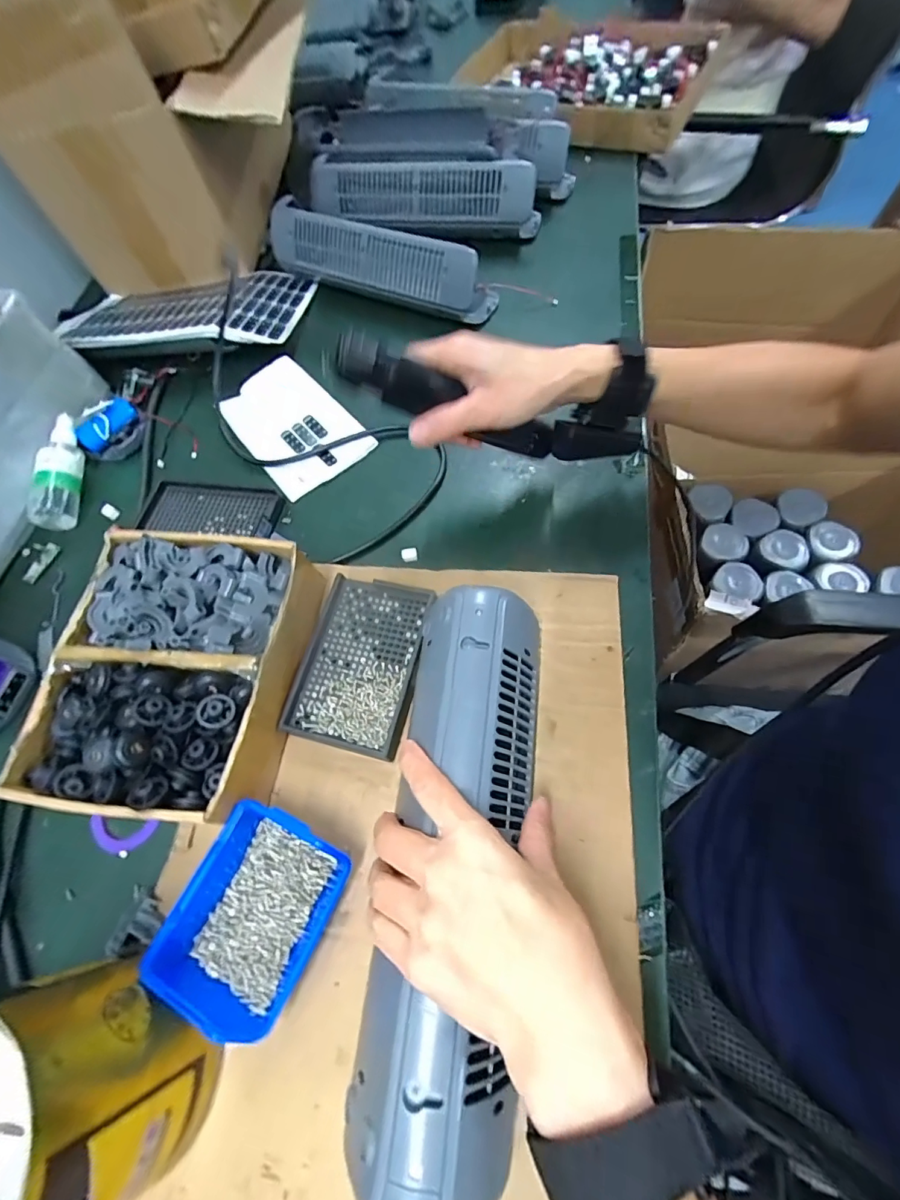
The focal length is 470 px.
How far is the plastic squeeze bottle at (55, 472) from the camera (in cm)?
51.2
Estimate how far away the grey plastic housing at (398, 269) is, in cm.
56.9
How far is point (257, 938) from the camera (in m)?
0.281
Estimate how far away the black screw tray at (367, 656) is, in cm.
38.0
